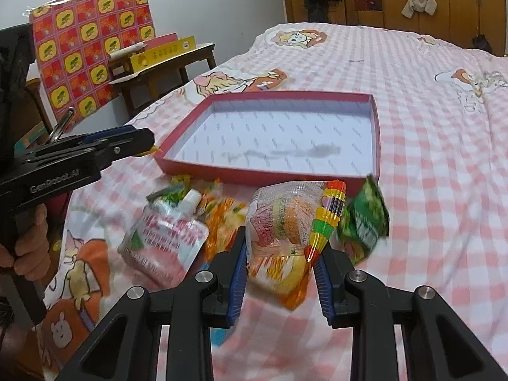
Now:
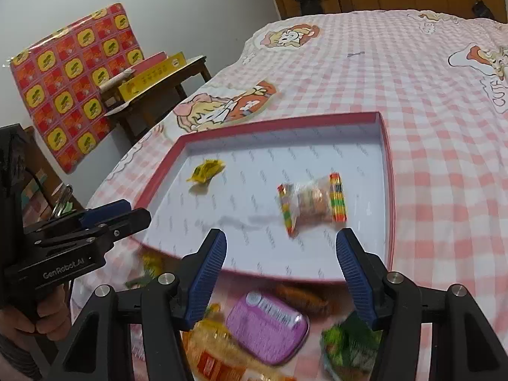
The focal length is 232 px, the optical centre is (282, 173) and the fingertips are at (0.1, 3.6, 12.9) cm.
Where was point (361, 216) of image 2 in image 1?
[354, 155]
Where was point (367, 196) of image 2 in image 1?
[359, 145]
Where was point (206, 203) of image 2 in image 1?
[231, 142]
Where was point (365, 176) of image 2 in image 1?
[358, 134]
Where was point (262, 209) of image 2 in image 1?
[281, 146]
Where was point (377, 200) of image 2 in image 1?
[367, 148]
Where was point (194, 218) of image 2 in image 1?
[221, 151]
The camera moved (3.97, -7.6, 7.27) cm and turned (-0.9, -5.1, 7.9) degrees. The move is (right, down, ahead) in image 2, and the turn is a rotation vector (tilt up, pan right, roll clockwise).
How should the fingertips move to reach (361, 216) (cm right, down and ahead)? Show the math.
Match in image 1: (354, 155)
Lens distortion: small
Corrected for the turn = (354, 155) rotated by (0.9, 5.1, -7.9) degrees = (374, 139)
Parallax in y = 139 - 216 = -77 px
Pixels from centre = 139 - 173 = -34 px
Depth = (focal length * move down - pixels from centre * move ahead) / parallax = (232 * (-7.6) - (-34) * 7.27) / (-77) = (-1763.2 - (-247.18)) / (-77) = -1516.02 / (-77) = 19.7 cm
Right of the camera ~ 7.0 cm
Down from the camera ~ 3.9 cm
Offset = (right, down, depth) - fingertips = (7.0, 3.9, 19.7) - (0.1, 3.6, 12.9) = (6.9, 0.3, 6.8) cm
Would closing now pinch that exact spot? no
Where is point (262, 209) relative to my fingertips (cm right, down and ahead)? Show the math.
Match in image 1: (281, 146)
Lens distortion: small
Corrected for the turn = (281, 146) rotated by (0.9, 5.1, -7.9) degrees = (298, 141)
Parallax in y = 141 - 209 = -68 px
Pixels from centre = 141 - 173 = -32 px
Depth = (focal length * move down - pixels from centre * move ahead) / parallax = (232 * (-7.6) - (-32) * 7.27) / (-68) = (-1763.2 - (-232.64)) / (-68) = -1530.56 / (-68) = 22.5 cm
Right of the camera = (x - centre x) * depth / focal length = (262 - 282) * 22.5 / 232 = -1.9 cm
Down from the camera = (y - centre y) * depth / focal length = (209 - 173) * 22.5 / 232 = 3.5 cm
Offset = (right, down, depth) - fingertips = (-1.9, 3.5, 22.5) - (0.1, 3.6, 12.9) = (-2.0, -0.1, 9.6) cm
Would closing now pinch that exact spot? no
